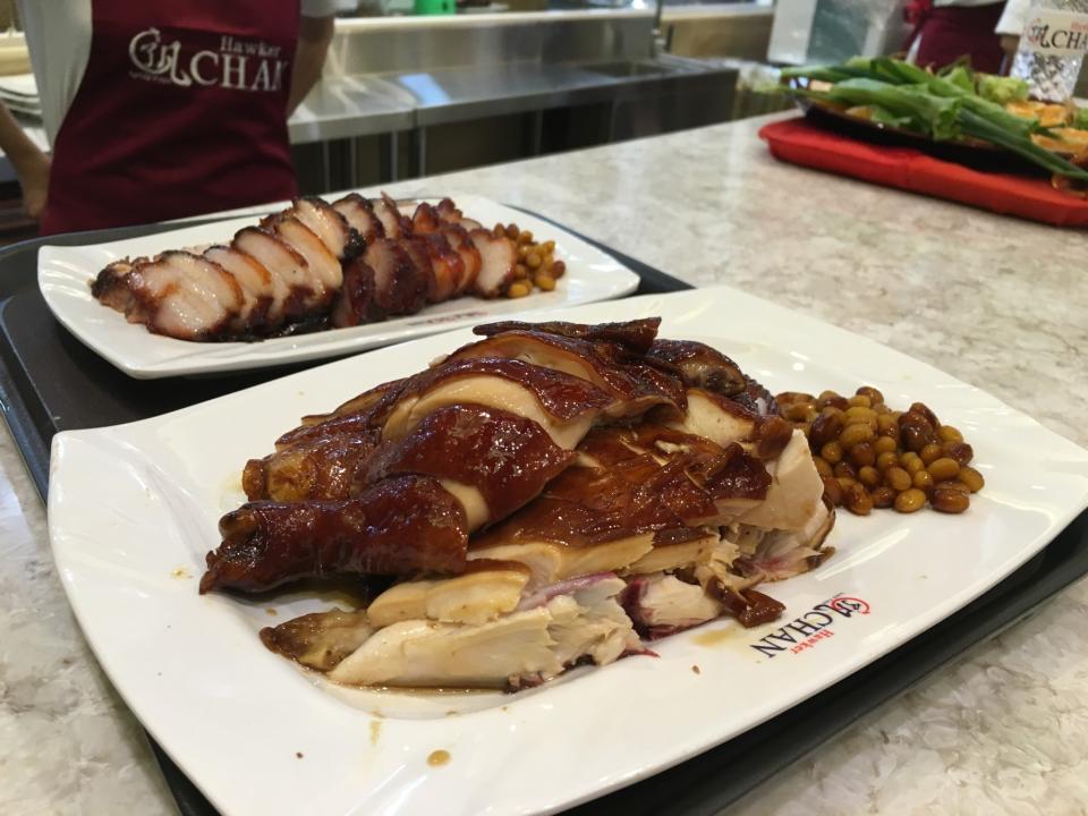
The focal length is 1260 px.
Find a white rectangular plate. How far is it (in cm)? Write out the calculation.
Position in the image: (314, 345)
Endpoints: (56, 313), (636, 277)
Apparent size = √((636 - 56)² + (313 - 277)²) = 581 px
True size ≈ 29.0 cm
Depth = focal length · true size / apparent size = 1260 · 29.0 / 581 = 62.9 cm
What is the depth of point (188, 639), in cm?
42.0
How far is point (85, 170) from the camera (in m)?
0.845
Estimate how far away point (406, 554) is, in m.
0.431
